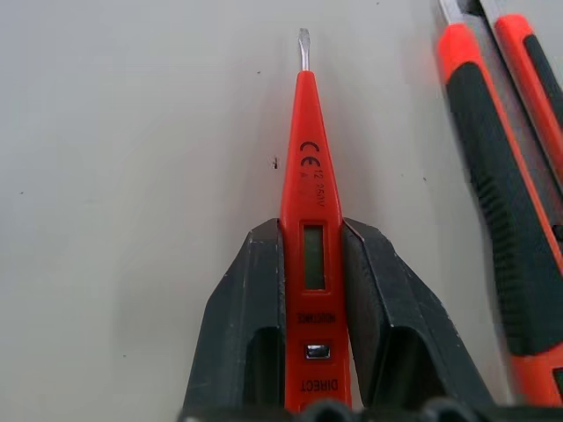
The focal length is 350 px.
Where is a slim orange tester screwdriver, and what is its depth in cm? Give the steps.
Location: (307, 176)
Edge pixels: (280, 220), (342, 218)
Apparent span = √((342 − 280)² + (220 − 218)²) = 62 px
True span ≈ 1.6 cm
Distance from the camera = focal length × true span / apparent span = 350 × 1.6 / 62 = 9.0 cm
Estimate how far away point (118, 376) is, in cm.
8.8
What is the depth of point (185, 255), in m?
0.097
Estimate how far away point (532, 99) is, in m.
0.110
